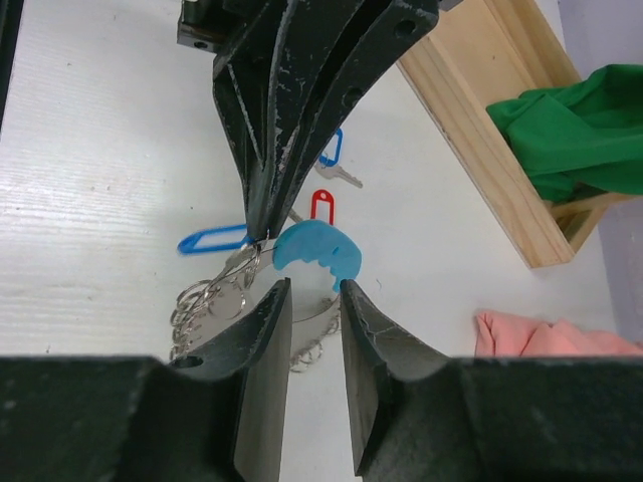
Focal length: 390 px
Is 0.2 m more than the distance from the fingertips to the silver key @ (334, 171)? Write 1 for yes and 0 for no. 0
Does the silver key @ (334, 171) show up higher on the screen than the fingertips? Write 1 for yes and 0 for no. 1
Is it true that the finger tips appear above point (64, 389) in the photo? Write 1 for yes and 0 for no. 1
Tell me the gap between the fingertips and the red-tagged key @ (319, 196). roughly 0.223 m
